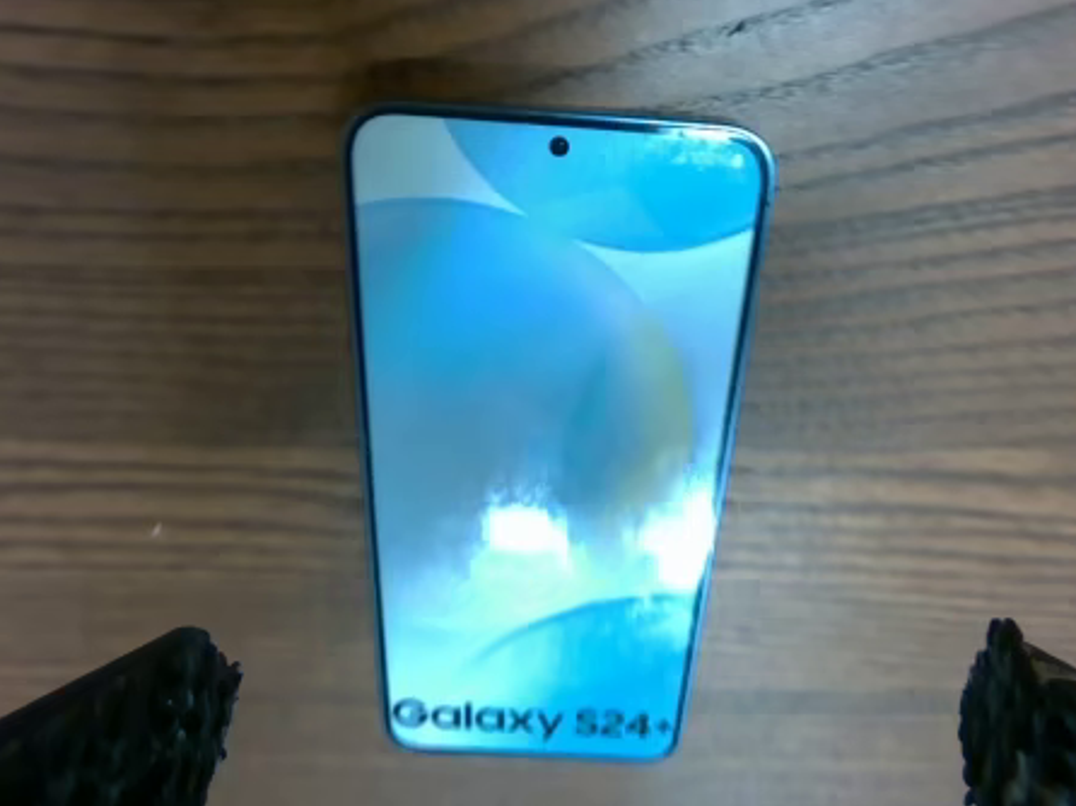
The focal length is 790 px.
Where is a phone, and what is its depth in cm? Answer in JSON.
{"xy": [553, 228], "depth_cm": 14.1}
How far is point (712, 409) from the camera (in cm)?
15.7
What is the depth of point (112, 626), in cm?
19.4
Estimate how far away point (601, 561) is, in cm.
17.3
